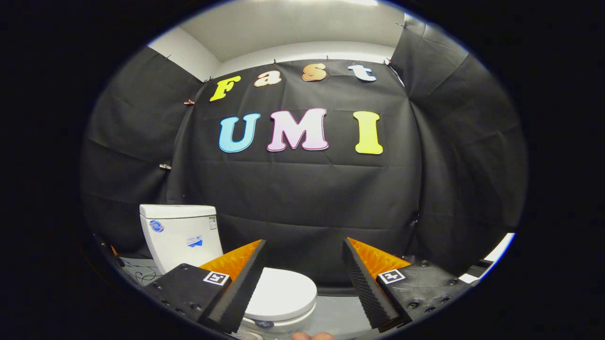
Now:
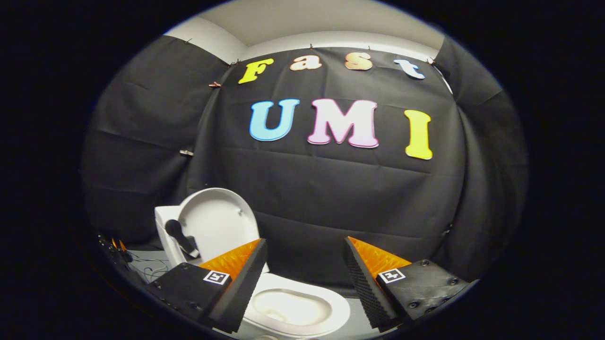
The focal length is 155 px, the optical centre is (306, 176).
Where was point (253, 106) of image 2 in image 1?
[222, 121]
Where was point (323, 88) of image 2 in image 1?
[280, 101]
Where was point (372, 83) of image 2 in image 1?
[325, 91]
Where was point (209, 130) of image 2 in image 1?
[184, 145]
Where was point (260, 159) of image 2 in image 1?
[228, 169]
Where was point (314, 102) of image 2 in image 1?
[272, 114]
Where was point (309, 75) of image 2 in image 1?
[270, 90]
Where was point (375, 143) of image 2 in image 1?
[325, 145]
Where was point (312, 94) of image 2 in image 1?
[271, 108]
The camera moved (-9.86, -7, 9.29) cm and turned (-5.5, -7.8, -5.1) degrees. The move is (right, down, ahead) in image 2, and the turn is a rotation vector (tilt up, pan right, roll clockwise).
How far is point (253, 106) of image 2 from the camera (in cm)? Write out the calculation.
In image 1: (222, 121)
Lens distortion: too large to triangulate
Depth by eye ≈ 92.7 cm
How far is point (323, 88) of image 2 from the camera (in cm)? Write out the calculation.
In image 1: (280, 101)
Lens distortion: too large to triangulate
Depth by eye ≈ 80.6 cm
